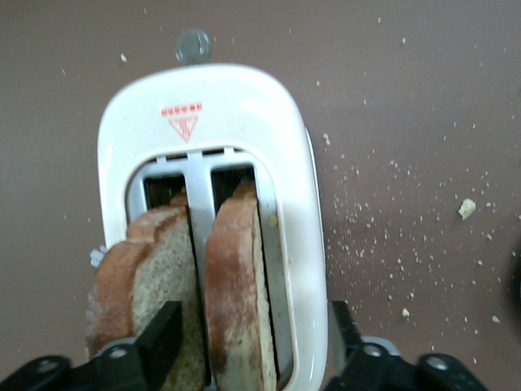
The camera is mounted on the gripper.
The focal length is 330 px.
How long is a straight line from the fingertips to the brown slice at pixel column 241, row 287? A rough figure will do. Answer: 2 inches, roughly.
